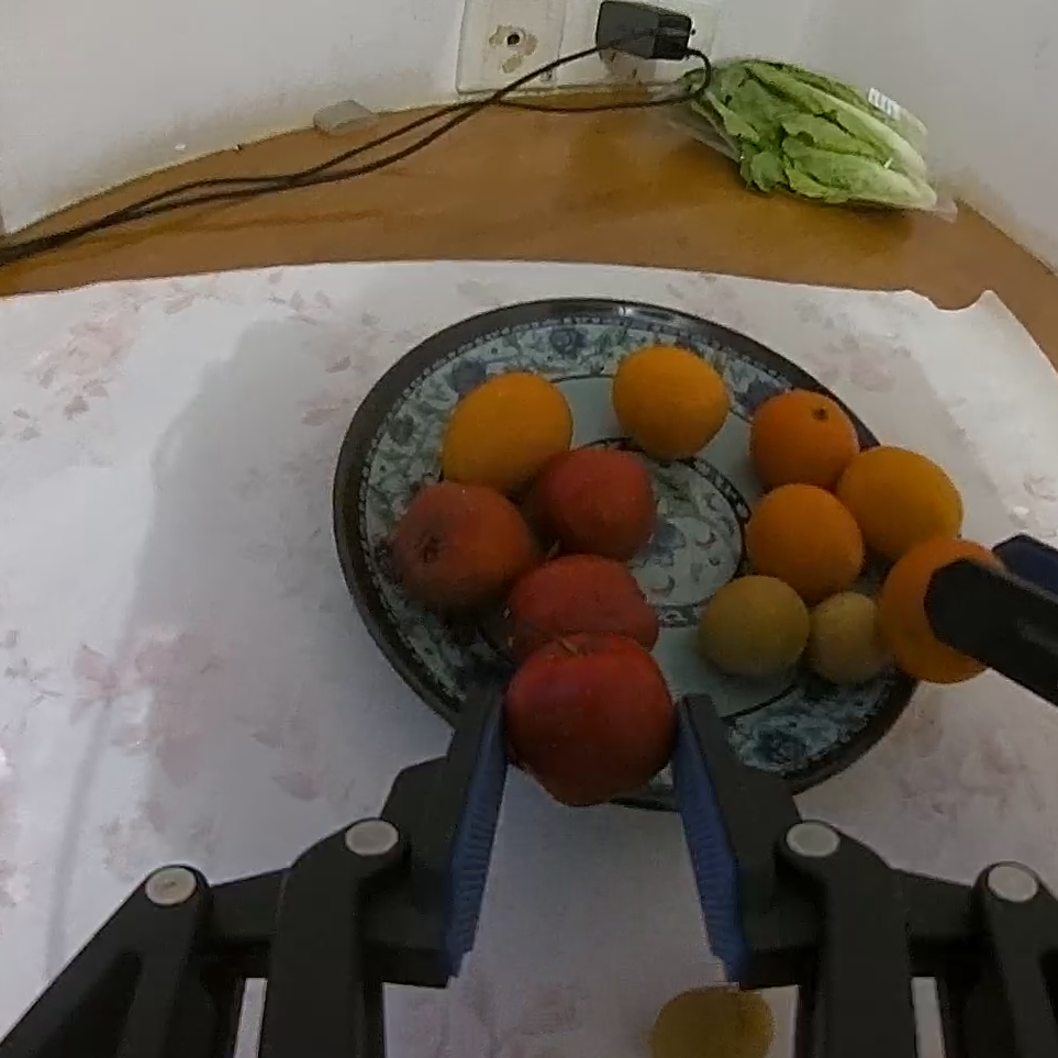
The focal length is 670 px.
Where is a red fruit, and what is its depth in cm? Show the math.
Pixel: (589, 706)
Endpoints: (562, 639), (614, 797)
Apparent size = √((614 − 562)² + (797 − 639)²) = 166 px
Actual size ≈ 2.9 cm
Depth = focal length × actual size / apparent size = 670 × 2.9 / 166 = 11.7 cm
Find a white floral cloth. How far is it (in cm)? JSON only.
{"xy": [76, 652], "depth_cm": 13.9}
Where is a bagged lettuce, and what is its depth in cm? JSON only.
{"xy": [797, 131], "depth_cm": 38.8}
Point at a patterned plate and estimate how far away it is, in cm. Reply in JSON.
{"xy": [797, 726], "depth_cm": 15.9}
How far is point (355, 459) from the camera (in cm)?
17.1
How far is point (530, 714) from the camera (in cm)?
11.0
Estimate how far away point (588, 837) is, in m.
0.144
